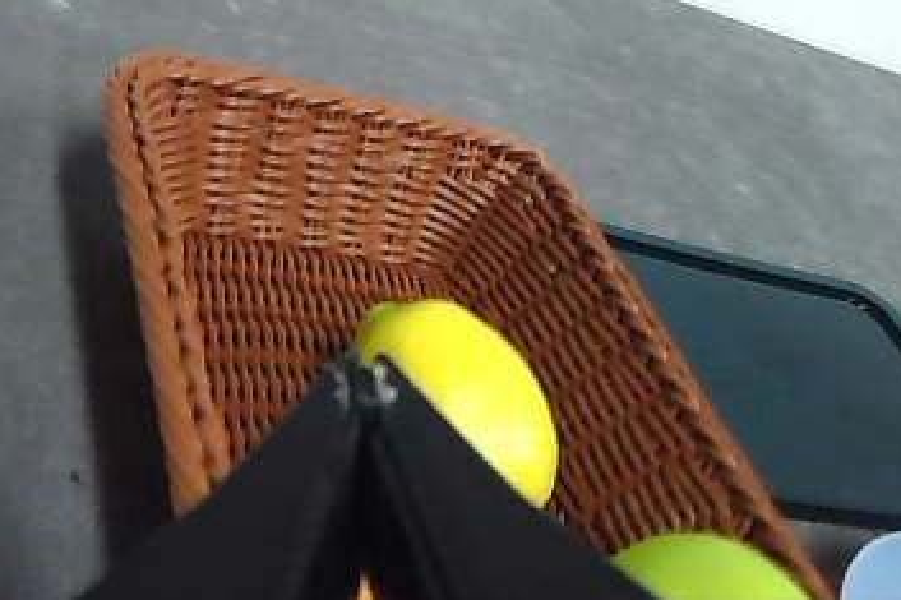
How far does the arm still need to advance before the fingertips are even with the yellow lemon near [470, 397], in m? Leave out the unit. 0.174
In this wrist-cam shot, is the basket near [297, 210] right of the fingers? No
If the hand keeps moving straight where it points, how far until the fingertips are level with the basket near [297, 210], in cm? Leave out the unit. 29.3
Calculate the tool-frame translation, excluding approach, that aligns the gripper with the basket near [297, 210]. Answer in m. 0.025 to the left; 0.101 down
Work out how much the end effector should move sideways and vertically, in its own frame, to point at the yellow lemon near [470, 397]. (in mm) 31 to the right; 109 down
